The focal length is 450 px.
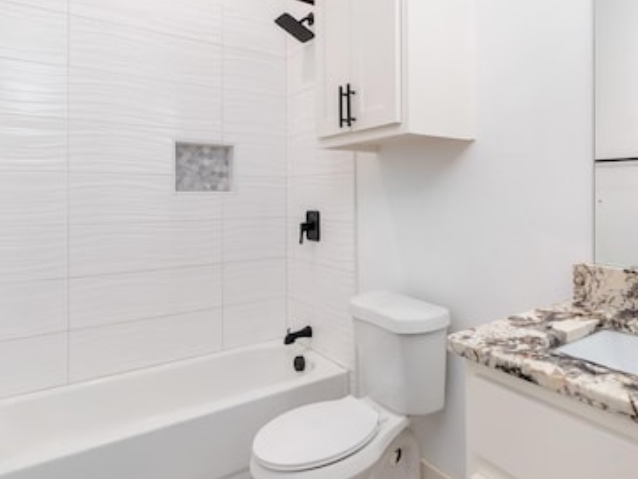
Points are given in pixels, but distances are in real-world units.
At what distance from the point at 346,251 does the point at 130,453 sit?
1.10 metres

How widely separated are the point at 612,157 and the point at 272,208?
1886mm

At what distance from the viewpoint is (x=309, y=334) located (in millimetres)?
2455

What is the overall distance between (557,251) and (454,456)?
92 centimetres

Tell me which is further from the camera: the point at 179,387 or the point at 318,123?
the point at 179,387

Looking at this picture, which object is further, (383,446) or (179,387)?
(179,387)

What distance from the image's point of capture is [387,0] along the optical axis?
4.48 ft

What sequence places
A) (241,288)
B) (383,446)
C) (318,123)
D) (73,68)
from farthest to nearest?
(241,288) > (73,68) > (318,123) > (383,446)

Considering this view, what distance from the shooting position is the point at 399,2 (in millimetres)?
1329

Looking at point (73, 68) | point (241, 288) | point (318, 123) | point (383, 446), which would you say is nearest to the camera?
point (383, 446)

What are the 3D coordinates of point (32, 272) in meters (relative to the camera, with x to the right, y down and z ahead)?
(-1.16, 0.12, 2.20)

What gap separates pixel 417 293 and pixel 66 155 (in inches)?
65.0

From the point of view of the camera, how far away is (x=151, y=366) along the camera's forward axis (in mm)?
2443

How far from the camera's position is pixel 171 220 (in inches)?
95.5

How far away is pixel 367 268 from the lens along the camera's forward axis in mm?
2064

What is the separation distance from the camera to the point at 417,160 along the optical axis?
5.70 ft

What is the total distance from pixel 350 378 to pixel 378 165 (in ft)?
3.32

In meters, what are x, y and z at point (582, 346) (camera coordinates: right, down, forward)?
(0.61, 0.25, 0.95)

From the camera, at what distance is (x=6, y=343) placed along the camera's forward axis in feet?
7.18

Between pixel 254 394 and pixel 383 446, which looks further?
pixel 254 394

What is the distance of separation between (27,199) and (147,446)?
44.9 inches

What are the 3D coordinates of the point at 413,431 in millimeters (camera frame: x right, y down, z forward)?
(397, 760, 1812)

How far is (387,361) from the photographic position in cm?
160
